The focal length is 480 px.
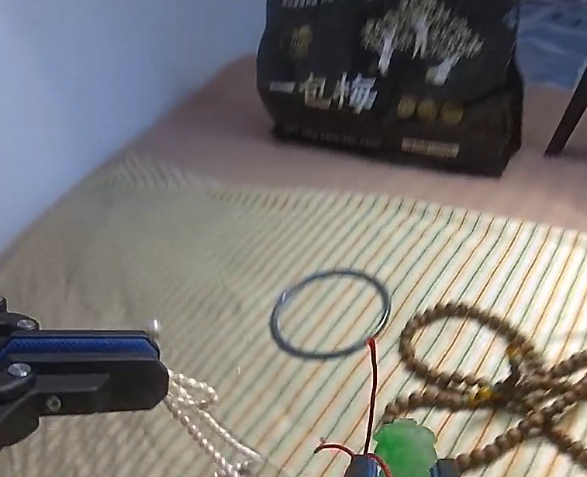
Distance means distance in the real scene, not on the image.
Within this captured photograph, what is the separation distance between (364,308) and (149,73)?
489 millimetres

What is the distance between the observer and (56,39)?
0.488 meters

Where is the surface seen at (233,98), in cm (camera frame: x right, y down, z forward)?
(-8.3, -18.4, 60.5)

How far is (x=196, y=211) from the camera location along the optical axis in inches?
15.89

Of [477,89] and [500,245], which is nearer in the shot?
[500,245]

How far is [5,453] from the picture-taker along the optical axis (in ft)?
0.875

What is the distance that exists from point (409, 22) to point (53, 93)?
40.7cm

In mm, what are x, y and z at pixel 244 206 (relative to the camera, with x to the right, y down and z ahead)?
(-40, -26, 389)

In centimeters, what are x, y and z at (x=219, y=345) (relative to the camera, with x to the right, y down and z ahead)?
(-4.5, 6.2, 28.1)

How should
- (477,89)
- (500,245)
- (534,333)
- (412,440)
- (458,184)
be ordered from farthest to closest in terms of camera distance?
(458,184) > (477,89) > (500,245) > (534,333) > (412,440)

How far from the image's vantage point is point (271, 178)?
0.420 metres

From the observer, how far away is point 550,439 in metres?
0.179

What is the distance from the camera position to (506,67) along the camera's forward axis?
0.307 meters

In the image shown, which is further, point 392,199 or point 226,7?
point 226,7

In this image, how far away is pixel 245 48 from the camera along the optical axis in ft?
2.328

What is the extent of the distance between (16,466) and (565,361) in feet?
1.123

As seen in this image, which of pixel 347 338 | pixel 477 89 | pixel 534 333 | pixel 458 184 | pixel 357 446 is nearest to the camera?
pixel 357 446

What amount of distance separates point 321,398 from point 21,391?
158 millimetres

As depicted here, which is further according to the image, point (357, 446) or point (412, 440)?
point (357, 446)

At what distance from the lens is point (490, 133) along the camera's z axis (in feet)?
1.088

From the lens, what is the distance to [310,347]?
0.261m

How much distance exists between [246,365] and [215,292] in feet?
0.228

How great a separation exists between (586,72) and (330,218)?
226 millimetres
